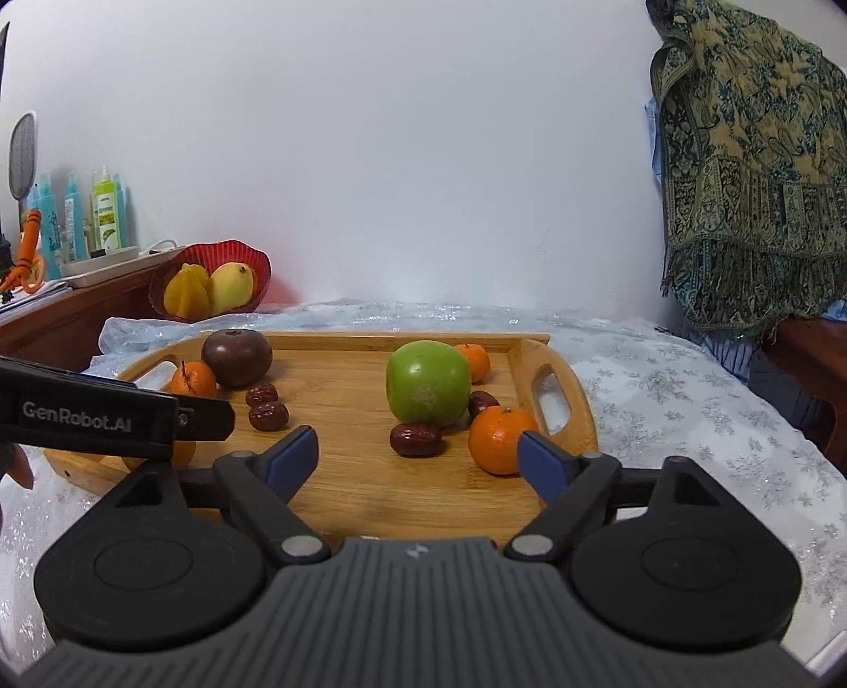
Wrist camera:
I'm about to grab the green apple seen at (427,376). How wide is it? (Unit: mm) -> 54 mm
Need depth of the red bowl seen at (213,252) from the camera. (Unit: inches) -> 26.3 in
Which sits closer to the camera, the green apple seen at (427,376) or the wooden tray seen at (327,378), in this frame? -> The green apple
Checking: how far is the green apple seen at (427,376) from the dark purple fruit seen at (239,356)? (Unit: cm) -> 17.0 cm
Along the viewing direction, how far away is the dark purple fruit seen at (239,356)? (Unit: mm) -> 305 mm
